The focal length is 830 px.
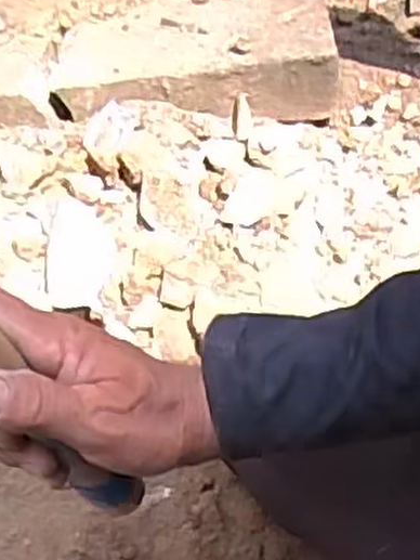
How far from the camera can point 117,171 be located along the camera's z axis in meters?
0.967

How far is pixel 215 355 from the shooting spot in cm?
42.2

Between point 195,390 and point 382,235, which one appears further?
point 382,235

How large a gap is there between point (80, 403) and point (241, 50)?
27.39 inches

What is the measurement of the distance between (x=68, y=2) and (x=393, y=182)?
0.449m

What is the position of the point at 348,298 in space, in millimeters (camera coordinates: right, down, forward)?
(152, 21, 906)

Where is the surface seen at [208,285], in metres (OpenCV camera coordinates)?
(-0.001, 0.007, 0.868)

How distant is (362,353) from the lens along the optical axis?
1.307ft

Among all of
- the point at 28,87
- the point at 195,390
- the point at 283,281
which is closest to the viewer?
the point at 195,390

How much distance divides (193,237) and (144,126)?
0.582 feet

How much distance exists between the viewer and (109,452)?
367mm

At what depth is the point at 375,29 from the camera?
113.9cm

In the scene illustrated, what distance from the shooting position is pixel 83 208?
0.936 m

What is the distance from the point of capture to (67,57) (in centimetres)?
99.7

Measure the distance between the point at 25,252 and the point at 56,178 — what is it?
107 mm

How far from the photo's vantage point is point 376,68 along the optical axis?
110.5 centimetres

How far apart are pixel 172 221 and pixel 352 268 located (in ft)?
0.678

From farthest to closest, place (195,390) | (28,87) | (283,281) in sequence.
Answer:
1. (28,87)
2. (283,281)
3. (195,390)

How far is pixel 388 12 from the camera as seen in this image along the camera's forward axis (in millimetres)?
1143

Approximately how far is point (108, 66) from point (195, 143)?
0.130 m

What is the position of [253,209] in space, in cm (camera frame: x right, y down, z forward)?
(4.9, -7.6, 92.4)

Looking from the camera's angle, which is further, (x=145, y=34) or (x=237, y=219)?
(x=145, y=34)
